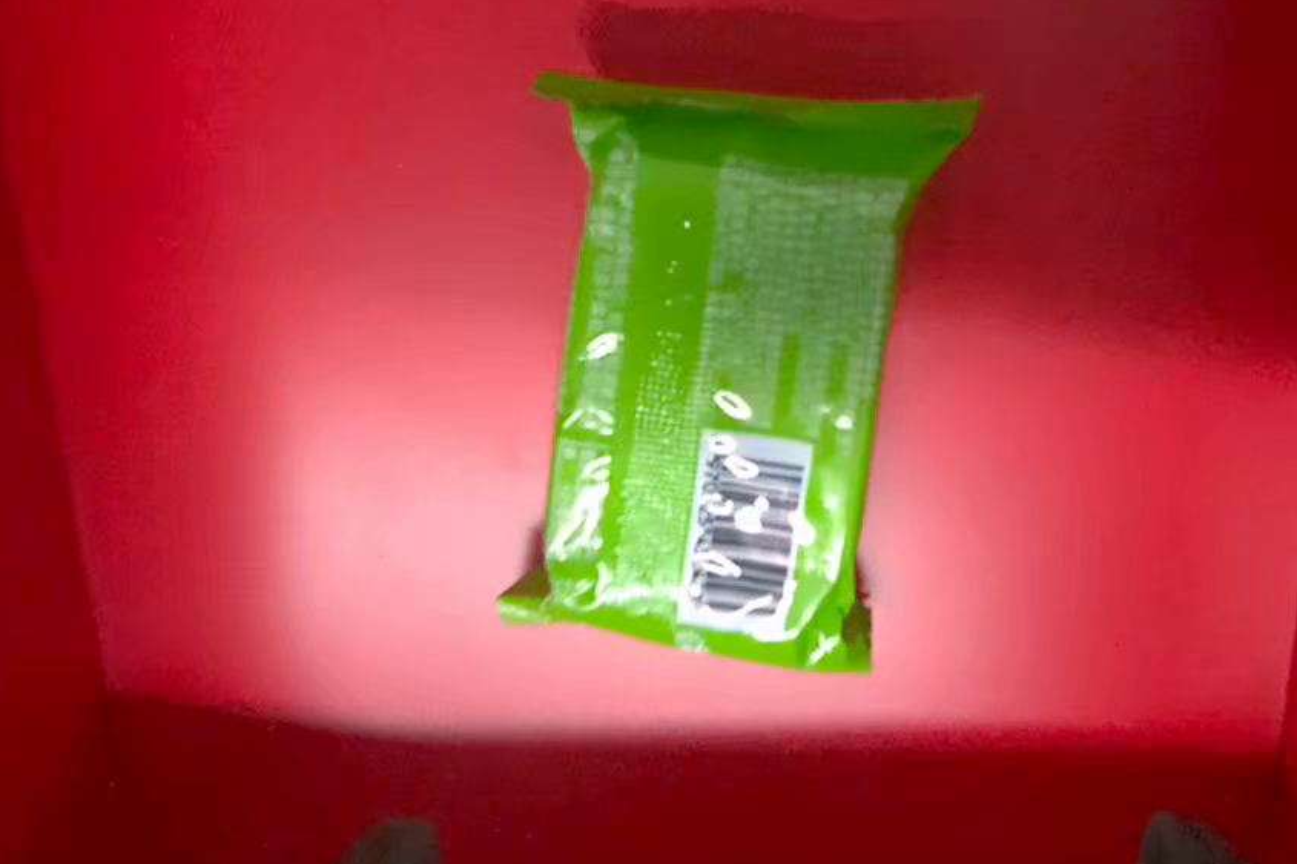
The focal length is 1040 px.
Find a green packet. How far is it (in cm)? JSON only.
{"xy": [751, 198], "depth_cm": 13.0}
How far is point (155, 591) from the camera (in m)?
0.160
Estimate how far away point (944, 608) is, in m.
0.155
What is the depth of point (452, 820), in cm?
16.8
